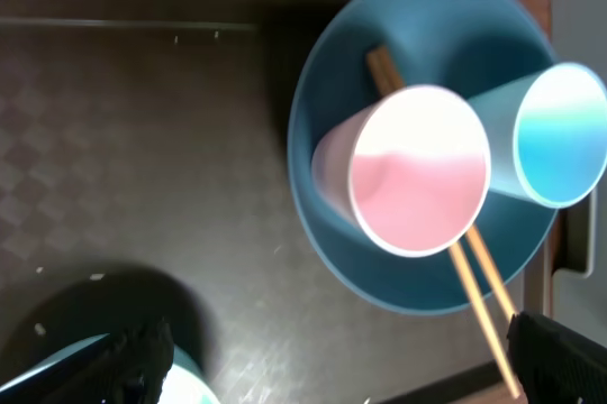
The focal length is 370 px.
(1) Panning which way, left or right, would be a mistake if you want the pink cup at <400, 161> centred in the shot?
Solution: Left
(2) To get the pink cup at <400, 161> centred in the shot as soon as possible, should the camera turn right or left?
Solution: Right
